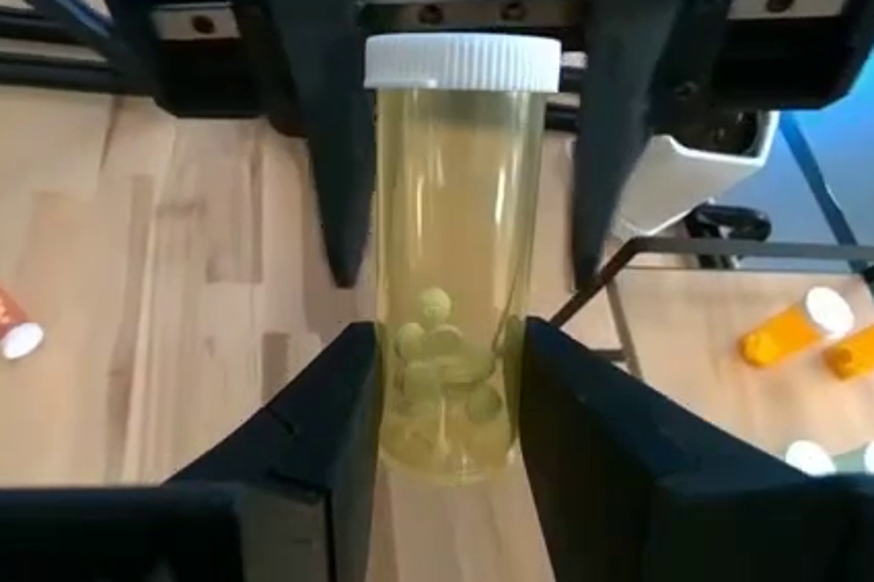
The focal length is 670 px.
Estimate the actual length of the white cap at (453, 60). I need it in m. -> 0.027
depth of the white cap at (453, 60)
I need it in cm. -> 9.0
